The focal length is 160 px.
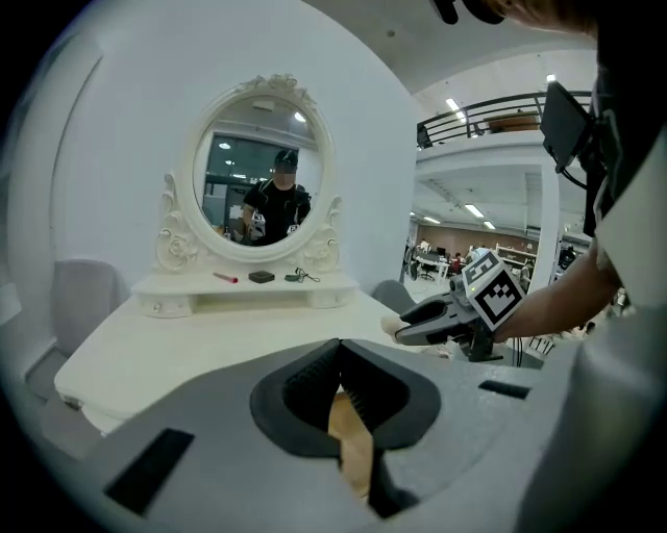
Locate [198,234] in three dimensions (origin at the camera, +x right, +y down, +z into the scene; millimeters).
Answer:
(-427, -91, 396)

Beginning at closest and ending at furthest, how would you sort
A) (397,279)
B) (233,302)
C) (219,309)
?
(219,309), (233,302), (397,279)

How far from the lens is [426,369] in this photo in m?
0.062

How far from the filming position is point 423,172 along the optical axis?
2.475 metres

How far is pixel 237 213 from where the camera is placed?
0.474 meters

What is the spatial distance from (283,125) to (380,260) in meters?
0.754

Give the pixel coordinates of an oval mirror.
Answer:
[265,172]

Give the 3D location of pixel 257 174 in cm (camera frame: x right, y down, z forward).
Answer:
(-27.0, -31.3, 47.4)

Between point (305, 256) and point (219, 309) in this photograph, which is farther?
point (305, 256)

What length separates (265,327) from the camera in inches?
15.76

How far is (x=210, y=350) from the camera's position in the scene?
27.2cm

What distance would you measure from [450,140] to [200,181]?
3.766 meters

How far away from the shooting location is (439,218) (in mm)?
4676

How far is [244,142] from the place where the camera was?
416 millimetres

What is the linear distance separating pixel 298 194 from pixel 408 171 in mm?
667

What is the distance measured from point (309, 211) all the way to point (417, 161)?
10.236ft

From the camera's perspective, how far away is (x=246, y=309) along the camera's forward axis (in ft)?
1.508
